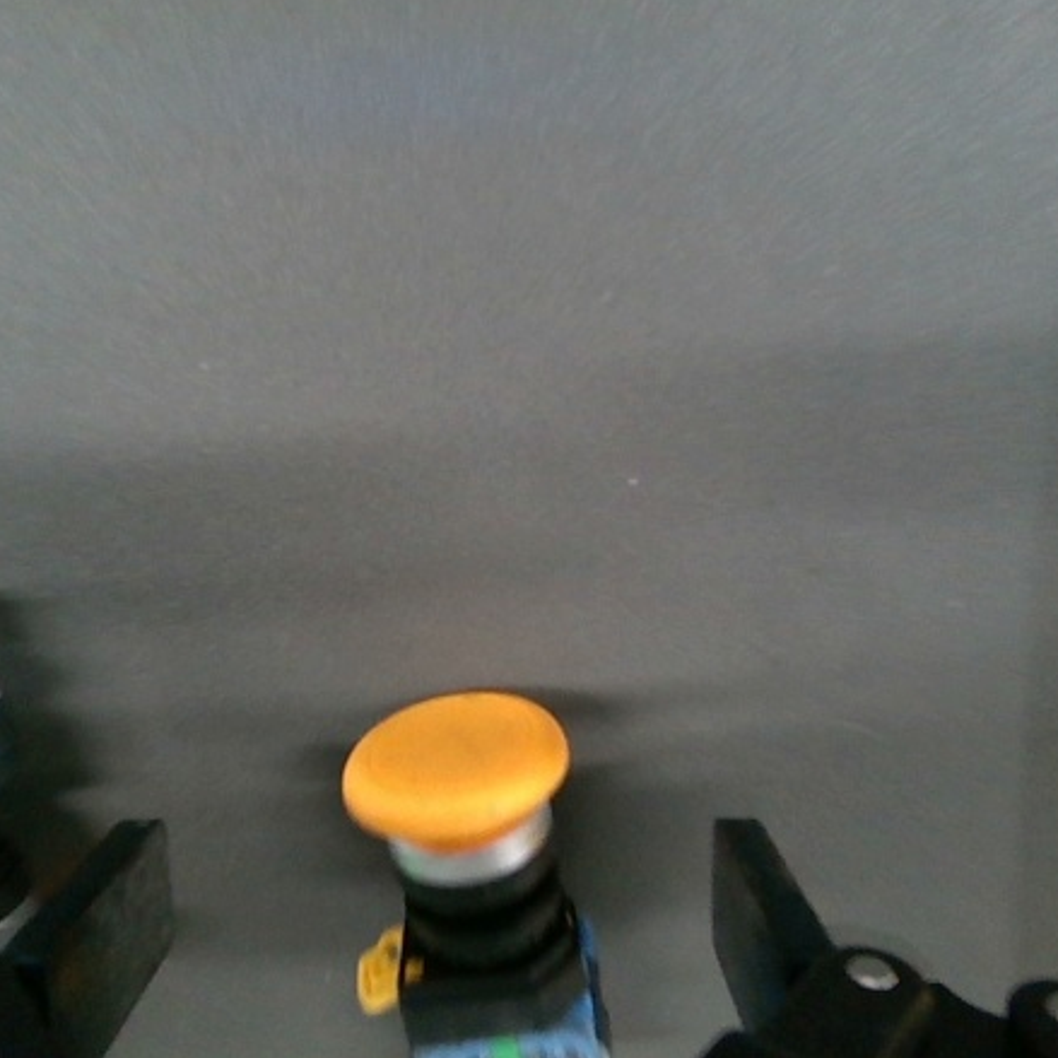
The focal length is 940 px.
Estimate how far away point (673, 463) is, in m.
0.167
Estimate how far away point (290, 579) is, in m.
0.174
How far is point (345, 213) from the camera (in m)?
0.157
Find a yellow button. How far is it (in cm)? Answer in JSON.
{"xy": [459, 767], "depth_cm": 16.1}
